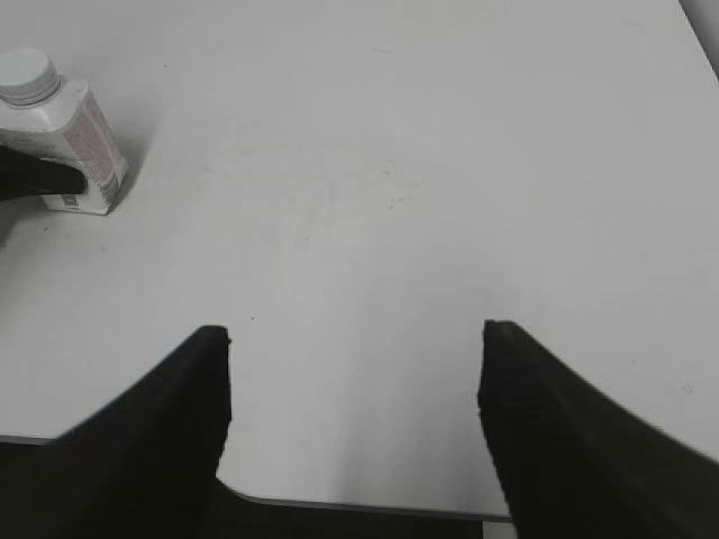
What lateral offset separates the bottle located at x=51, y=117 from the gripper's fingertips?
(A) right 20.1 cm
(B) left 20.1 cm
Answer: B
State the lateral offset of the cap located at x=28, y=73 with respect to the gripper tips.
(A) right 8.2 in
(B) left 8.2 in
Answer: B
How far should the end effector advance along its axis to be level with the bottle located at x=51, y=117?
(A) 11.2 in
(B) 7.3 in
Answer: A
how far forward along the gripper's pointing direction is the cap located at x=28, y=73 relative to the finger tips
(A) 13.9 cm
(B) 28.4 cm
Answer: B
